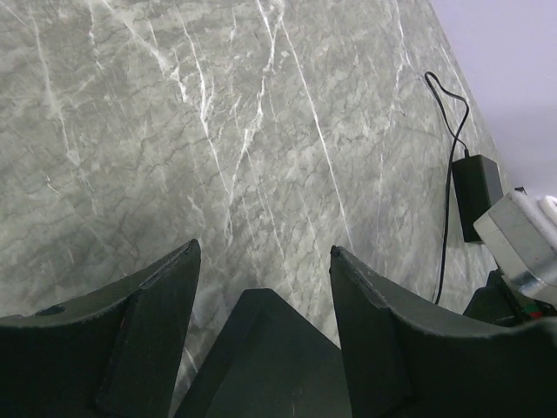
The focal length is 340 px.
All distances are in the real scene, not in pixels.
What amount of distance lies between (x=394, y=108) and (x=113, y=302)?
0.361 meters

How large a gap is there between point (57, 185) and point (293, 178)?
14.8 centimetres

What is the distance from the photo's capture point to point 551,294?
0.422 feet

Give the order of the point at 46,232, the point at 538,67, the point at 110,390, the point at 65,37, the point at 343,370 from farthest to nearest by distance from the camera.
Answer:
the point at 538,67
the point at 343,370
the point at 65,37
the point at 46,232
the point at 110,390

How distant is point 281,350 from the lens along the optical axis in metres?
0.179

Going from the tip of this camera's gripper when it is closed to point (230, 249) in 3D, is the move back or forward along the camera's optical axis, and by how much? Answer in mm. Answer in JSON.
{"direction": "forward", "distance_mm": 52}

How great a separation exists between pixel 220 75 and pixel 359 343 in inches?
7.50

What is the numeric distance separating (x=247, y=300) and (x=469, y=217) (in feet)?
1.113

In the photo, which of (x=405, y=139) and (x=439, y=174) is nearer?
(x=405, y=139)

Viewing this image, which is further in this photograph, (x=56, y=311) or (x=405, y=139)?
(x=405, y=139)

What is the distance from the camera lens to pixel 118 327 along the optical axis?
3.00 inches

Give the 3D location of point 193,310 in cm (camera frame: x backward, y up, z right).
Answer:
(-18.0, -5.2, -4.4)

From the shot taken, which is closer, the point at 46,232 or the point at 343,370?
the point at 46,232

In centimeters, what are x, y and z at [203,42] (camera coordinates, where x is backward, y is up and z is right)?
(-22.1, 11.1, -4.8)

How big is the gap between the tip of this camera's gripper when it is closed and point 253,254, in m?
0.064

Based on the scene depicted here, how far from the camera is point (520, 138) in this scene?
580mm

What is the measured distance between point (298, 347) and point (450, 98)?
0.451 metres

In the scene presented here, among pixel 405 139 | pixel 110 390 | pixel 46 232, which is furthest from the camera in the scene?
pixel 405 139

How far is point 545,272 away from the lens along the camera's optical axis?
124 millimetres

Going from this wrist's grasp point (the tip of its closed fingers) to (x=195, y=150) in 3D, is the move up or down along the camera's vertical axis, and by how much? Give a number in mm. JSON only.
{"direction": "up", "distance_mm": 54}

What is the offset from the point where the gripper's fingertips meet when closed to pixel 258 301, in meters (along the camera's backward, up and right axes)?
(-0.032, -0.030, -0.004)

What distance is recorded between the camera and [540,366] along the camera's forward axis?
3.5cm

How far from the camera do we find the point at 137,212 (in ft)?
0.563

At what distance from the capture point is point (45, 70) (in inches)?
6.22

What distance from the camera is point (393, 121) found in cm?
36.3

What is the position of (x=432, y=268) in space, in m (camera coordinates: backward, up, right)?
(-0.350, -0.059, 0.160)

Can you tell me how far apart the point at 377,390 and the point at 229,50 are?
225mm
